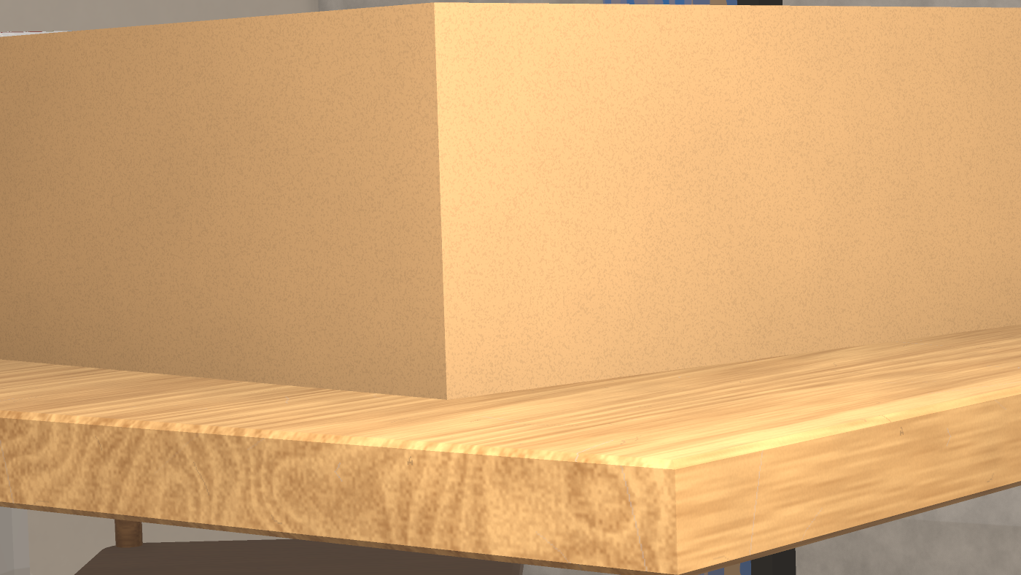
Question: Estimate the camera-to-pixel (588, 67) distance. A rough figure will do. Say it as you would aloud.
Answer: eighty-two centimetres

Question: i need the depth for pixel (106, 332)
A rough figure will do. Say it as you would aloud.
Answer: ninety-one centimetres

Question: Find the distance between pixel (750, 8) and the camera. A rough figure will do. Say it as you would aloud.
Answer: eighty-seven centimetres

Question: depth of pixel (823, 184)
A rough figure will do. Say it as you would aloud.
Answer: ninety centimetres

